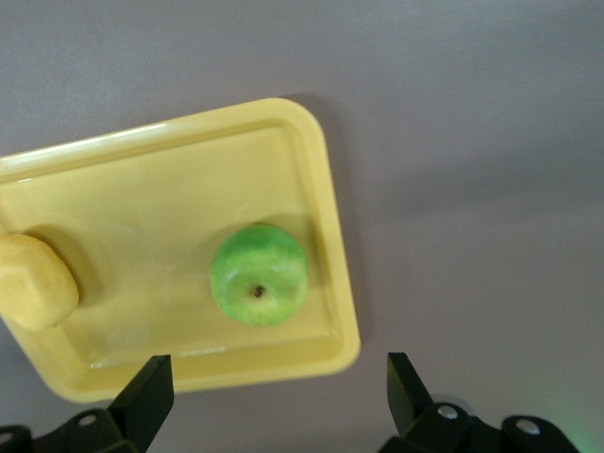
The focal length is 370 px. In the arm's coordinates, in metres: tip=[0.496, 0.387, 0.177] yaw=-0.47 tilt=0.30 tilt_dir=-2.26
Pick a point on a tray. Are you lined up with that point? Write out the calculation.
Tray: pixel (137, 207)
Where the gripper would land: (302, 218)
Offset right in the image ≈ -0.146 m
Offset up in the image ≈ 0.009 m
Image right, in the arm's axes = (cos(yaw), sin(yaw)) = (cos(-0.47), sin(-0.47)) = (0.892, -0.453)
Image up, in the arm's axes = (-sin(yaw), cos(yaw)) = (0.453, 0.892)
Move = offset right × image right + offset up × image up = -0.146 × (0.892, -0.453) + 0.009 × (0.453, 0.892) = (-0.126, 0.074) m
Target = tip + move = (0.496, 0.387) + (-0.126, 0.074) = (0.370, 0.461) m
Distance to move = √((-0.126)² + 0.074²) = 0.146 m
Lined up (within 0.02 m)? 0.146 ≥ 0.02, so no
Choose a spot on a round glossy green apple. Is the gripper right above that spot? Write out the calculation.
Round glossy green apple: pixel (259, 268)
Where the gripper would land: (302, 218)
Offset right in the image ≈ -0.029 m
Offset up in the image ≈ -0.014 m
Image right, in the arm's axes = (cos(yaw), sin(yaw)) = (cos(-0.47), sin(-0.47)) = (0.892, -0.453)
Image up, in the arm's axes = (-sin(yaw), cos(yaw)) = (0.453, 0.892)
Move = offset right × image right + offset up × image up = -0.029 × (0.892, -0.453) + (-0.014) × (0.453, 0.892) = (-0.032, 0.001) m
Target = tip + move = (0.496, 0.387) + (-0.032, 0.001) = (0.464, 0.388) m
Distance to move = √((-0.032)² + 0.001²) = 0.032 m
Lined up (within 0.02 m)? 0.032 ≥ 0.02, so no
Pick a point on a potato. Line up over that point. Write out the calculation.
Potato: pixel (39, 288)
Where the gripper would land: (302, 218)
Offset right in the image ≈ -0.222 m
Offset up in the image ≈ -0.047 m
Image right, in the arm's axes = (cos(yaw), sin(yaw)) = (cos(-0.47), sin(-0.47)) = (0.892, -0.453)
Image up, in the arm's axes = (-sin(yaw), cos(yaw)) = (0.453, 0.892)
Move = offset right × image right + offset up × image up = -0.222 × (0.892, -0.453) + (-0.047) × (0.453, 0.892) = (-0.219, 0.059) m
Target = tip + move = (0.496, 0.387) + (-0.219, 0.059) = (0.277, 0.446) m
Distance to move = √((-0.219)² + 0.059²) = 0.227 m
Lined up already (within 0.02 m)? 0.227 ≥ 0.02, so no
